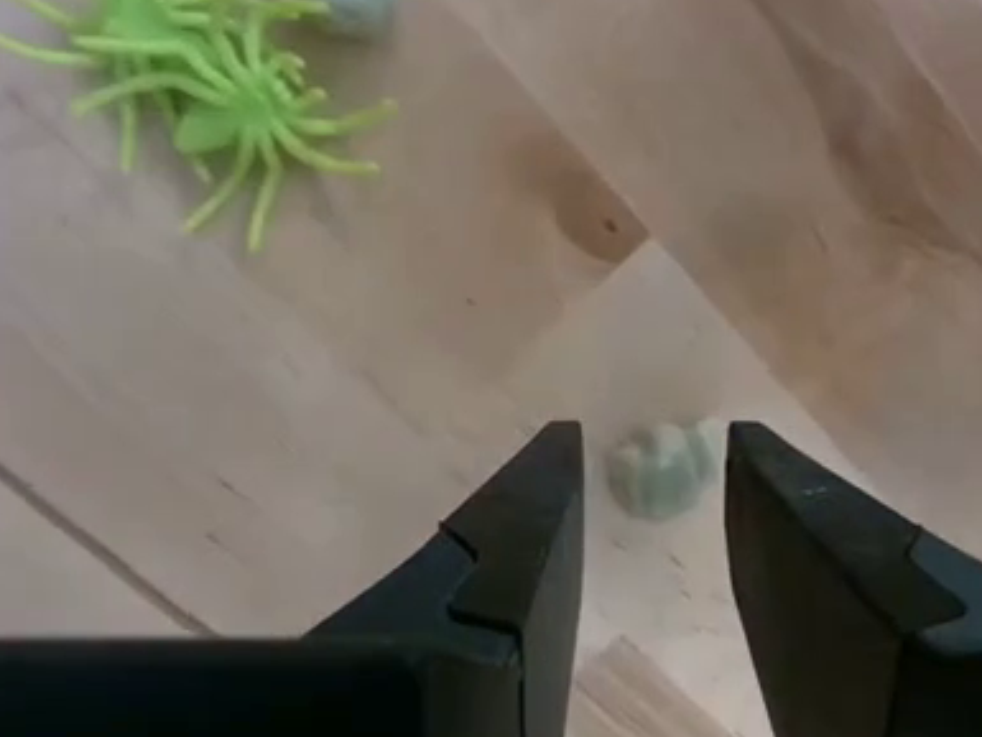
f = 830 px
> quick one: wrist camera frame, up or down for the fingers to point at the green spider near 248,95
up
> Along the direction of approach, how far does the green spider near 248,95 lie ahead of the tips in centimetres?
0.9 centimeters
> how far sideways is the green spider near 248,95 from the tool tip
Report lengths in centimetres.
left by 5.2 centimeters
